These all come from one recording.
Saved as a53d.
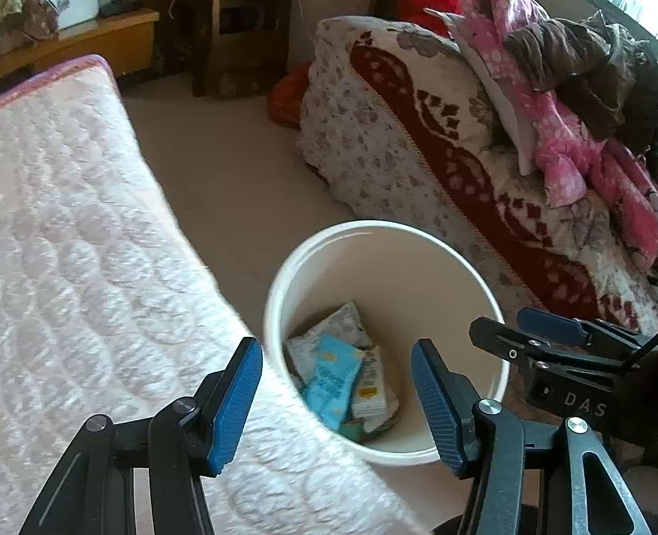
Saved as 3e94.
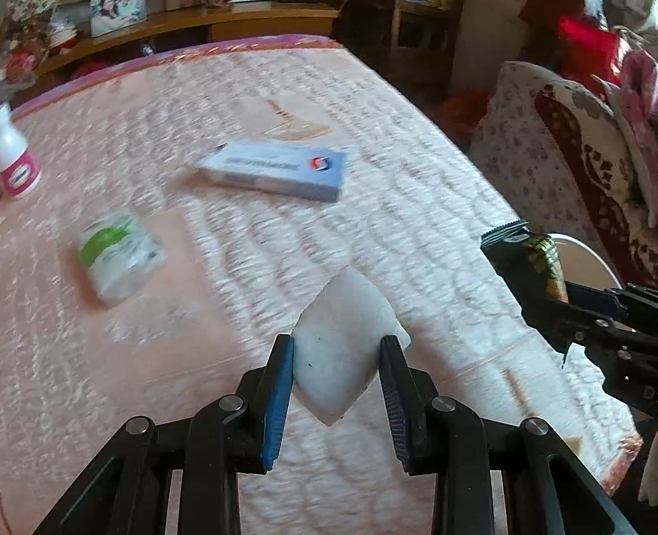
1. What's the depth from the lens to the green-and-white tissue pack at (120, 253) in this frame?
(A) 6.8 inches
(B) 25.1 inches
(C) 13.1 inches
A
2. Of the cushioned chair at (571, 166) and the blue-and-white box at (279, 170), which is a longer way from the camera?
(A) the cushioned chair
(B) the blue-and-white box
A
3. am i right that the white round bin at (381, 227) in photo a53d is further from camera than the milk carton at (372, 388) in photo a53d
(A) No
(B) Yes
A
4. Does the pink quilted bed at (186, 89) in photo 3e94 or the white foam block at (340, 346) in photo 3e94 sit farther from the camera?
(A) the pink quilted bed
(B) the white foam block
A
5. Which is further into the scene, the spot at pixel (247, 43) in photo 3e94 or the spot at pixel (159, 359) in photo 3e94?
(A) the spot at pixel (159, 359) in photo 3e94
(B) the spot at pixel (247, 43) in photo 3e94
B
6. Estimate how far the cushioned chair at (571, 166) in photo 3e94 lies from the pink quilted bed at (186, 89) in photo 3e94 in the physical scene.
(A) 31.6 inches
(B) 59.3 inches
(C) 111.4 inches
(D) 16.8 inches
A
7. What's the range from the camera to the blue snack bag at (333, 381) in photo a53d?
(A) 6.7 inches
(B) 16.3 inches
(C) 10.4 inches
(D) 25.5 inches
B
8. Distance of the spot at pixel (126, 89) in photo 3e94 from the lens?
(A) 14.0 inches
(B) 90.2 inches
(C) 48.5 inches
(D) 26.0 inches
A
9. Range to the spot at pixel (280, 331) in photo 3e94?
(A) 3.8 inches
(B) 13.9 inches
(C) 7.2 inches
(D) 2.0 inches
C
